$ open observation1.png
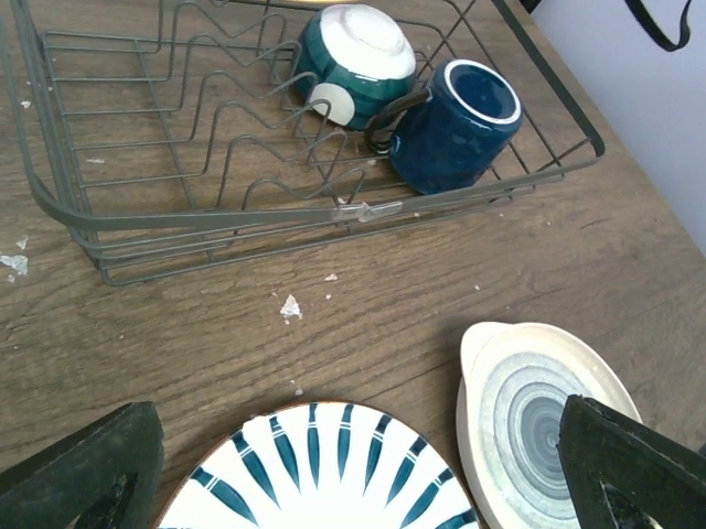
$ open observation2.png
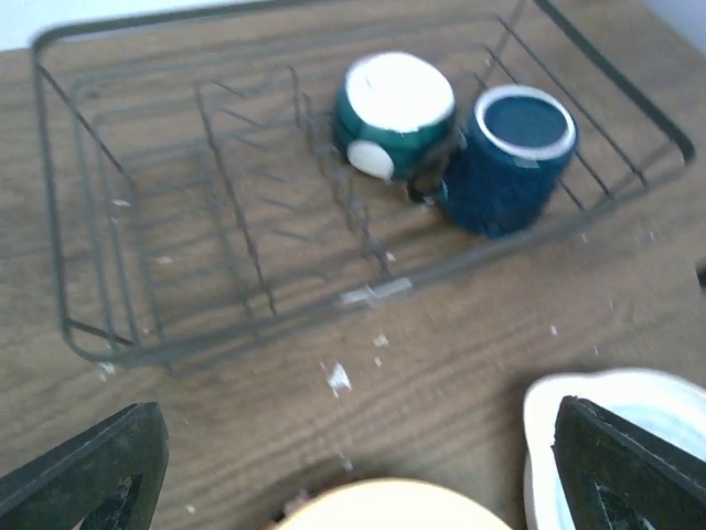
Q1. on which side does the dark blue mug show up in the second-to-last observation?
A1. right

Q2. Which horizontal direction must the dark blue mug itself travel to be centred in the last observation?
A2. left

